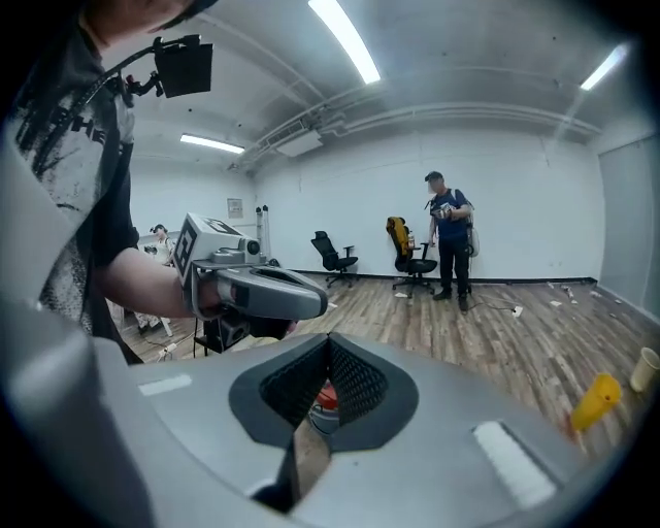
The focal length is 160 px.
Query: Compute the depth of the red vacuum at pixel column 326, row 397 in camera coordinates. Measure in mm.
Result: 511
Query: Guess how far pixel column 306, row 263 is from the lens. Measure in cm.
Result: 389.3
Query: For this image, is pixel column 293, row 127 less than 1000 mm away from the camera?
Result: no
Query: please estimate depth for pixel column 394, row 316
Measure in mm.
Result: 1716
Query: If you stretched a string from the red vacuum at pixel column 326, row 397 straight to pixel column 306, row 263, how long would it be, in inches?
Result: 136.0
